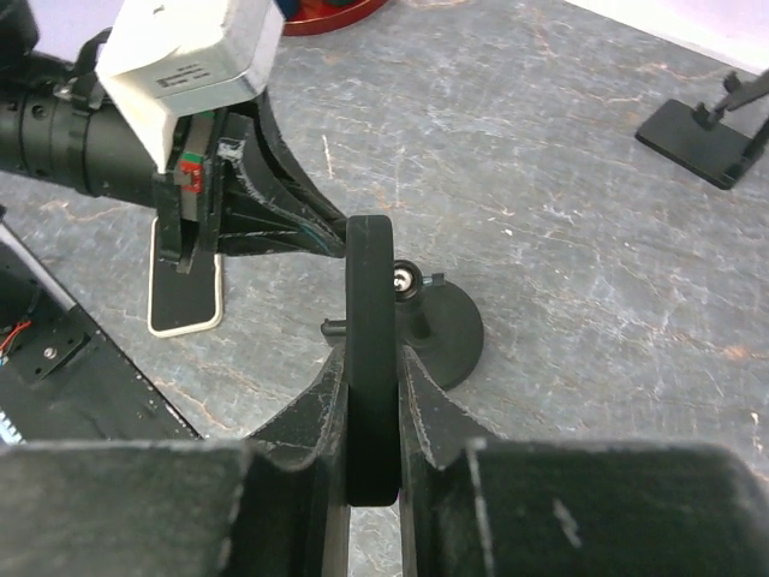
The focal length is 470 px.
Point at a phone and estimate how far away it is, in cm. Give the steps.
Position in the image: (370, 277)
Opposite edges: (367, 215), (373, 505)
Size in the image = √((373 − 367)² + (505 − 215)²) = 290 px
Actual size ≈ 7.0 cm
Distance from the camera = focal length × actual size ÷ size in the image = 470 × 7.0 ÷ 290 = 11.3 cm
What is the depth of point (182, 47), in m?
0.14
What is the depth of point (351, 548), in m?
0.38
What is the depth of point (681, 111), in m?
0.53
